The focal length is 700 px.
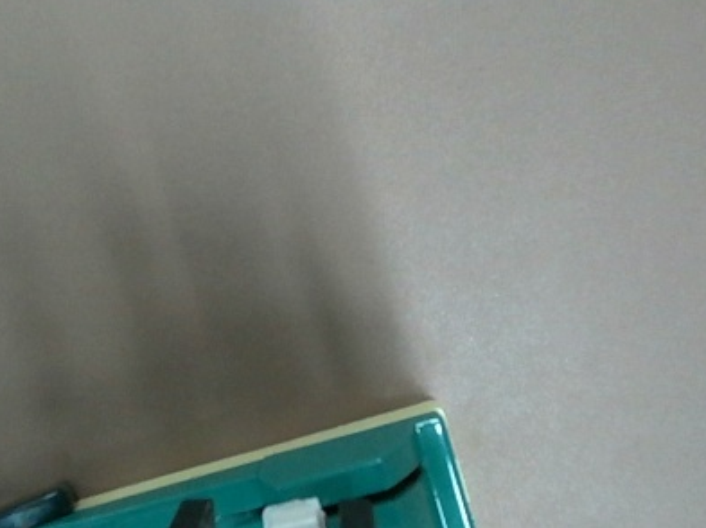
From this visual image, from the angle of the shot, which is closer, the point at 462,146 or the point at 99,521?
the point at 99,521

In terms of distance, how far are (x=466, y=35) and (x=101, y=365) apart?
0.152 metres

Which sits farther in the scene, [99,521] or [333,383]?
[333,383]

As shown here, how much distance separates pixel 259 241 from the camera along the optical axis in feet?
0.704

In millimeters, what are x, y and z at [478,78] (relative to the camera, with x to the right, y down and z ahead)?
(38, -56, 217)

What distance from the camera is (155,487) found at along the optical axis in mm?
200

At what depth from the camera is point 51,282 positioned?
213 mm

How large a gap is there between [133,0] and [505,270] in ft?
0.468

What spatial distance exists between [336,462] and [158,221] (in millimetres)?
94

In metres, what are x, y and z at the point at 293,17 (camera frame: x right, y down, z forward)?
(-0.019, -0.076, 0.218)

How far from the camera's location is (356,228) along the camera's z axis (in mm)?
215

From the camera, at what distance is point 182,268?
0.214 m

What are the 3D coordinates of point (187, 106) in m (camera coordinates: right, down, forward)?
(-0.052, -0.049, 0.216)

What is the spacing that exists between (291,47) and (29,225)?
99 millimetres

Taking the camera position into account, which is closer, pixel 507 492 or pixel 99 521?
pixel 99 521

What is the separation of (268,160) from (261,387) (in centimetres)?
7.0

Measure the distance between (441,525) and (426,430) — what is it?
0.081 feet

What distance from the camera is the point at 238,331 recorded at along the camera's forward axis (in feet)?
0.699

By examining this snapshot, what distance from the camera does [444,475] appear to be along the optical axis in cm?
18.2

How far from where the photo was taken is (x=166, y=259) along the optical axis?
8.42 inches

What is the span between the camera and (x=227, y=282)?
21.4cm
